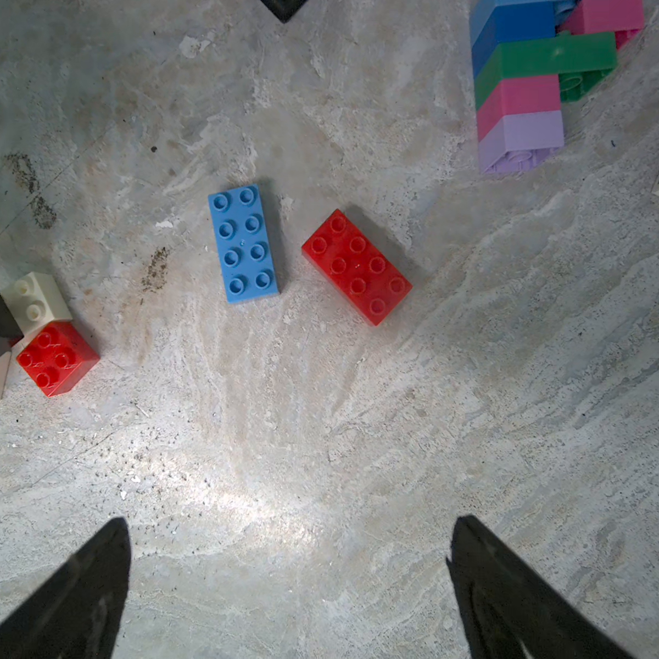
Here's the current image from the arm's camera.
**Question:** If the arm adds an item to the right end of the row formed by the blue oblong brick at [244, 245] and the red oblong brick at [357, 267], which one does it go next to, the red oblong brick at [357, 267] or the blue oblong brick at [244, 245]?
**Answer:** the red oblong brick

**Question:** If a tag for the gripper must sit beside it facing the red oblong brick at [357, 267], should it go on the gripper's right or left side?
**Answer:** right

